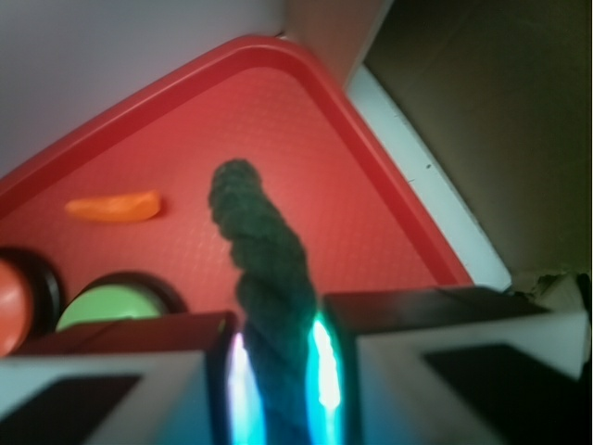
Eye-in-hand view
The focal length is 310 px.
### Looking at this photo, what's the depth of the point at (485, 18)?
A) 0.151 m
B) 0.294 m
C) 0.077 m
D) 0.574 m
A

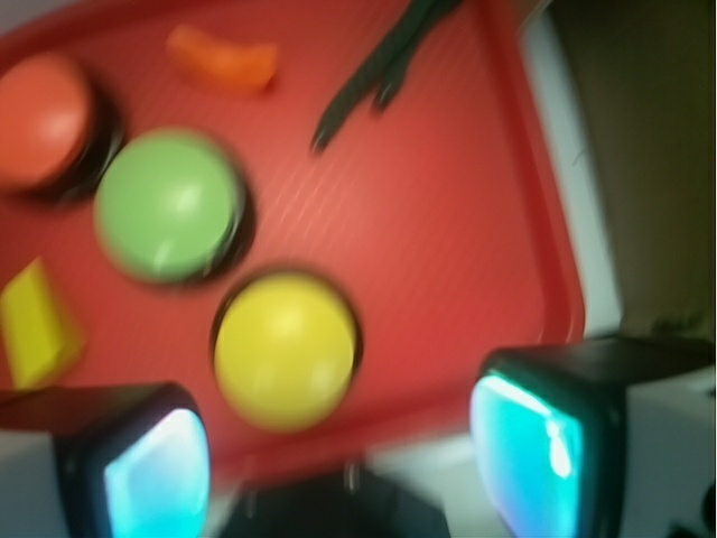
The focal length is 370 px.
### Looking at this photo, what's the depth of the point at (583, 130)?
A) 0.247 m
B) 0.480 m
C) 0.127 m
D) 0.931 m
A

